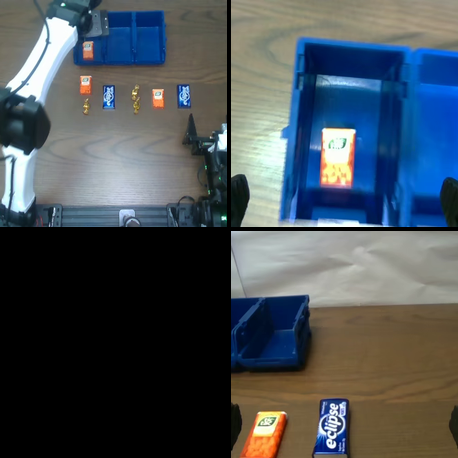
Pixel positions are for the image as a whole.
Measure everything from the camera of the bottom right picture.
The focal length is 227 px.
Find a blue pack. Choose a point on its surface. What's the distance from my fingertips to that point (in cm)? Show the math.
Where the fingertips would meet: pixel (348, 405), depth ≈ 9.9 cm
Blue pack: pixel (333, 427), depth ≈ 24.4 cm
Forward = object depth - fingertip depth = 24.4 - 9.9 = 14.5 cm
Right of the fingertips ≈ -1.6 cm
Down from the fingertips ≈ 6.8 cm
Straight-line distance = √(forward² + right² + down²) = √(14.5² + (-1.6)² + 6.8²) = 16.1 cm
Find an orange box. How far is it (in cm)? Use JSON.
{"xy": [268, 432], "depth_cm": 25.3}
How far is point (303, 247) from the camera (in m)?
0.507
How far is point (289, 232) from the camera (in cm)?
49.2
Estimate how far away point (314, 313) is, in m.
0.580
